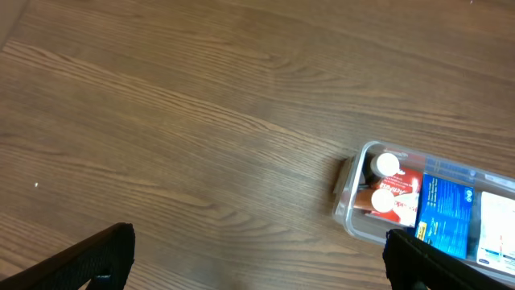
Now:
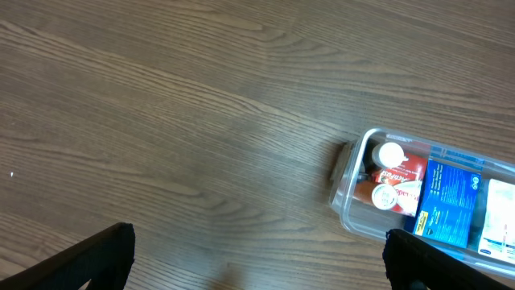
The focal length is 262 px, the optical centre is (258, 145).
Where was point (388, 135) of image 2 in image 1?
[385, 150]
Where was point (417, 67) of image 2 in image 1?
[408, 91]
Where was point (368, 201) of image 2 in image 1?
[369, 206]
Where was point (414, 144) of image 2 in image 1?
[409, 157]
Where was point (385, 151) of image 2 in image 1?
[383, 161]
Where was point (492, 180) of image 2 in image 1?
[484, 193]
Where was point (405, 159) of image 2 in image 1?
[402, 172]
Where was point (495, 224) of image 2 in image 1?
[490, 234]
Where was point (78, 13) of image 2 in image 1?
[108, 43]
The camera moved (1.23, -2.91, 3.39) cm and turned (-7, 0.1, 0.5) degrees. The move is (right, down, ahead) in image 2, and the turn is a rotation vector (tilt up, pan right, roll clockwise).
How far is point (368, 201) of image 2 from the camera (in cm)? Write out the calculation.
In image 1: (369, 206)
Lens distortion: small
With the camera's turn undone = (369, 206) rotated by (7, -0.1, -0.5) degrees = (367, 172)
Shift in y = 172 - 201 = -29 px
Pixels from centre = 172 - 145 = 27 px
Depth = (focal length * move down - pixels from centre * move ahead) / shift = (262 * (-2.91) - 27 * 3.39) / (-29) = (-762.42 - 91.53) / (-29) = -853.95 / (-29) = 29.4 cm
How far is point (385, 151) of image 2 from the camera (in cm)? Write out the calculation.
In image 1: (383, 161)
Lens distortion: small
With the camera's turn undone = (383, 161) rotated by (7, -0.1, -0.5) degrees = (382, 128)
Shift in y = 128 - 151 = -23 px
Pixels from centre = 128 - 145 = -17 px
Depth = (focal length * move down - pixels from centre * move ahead) / shift = (262 * (-2.91) - (-17) * 3.39) / (-23) = (-762.42 - (-57.63)) / (-23) = -704.79 / (-23) = 30.6 cm
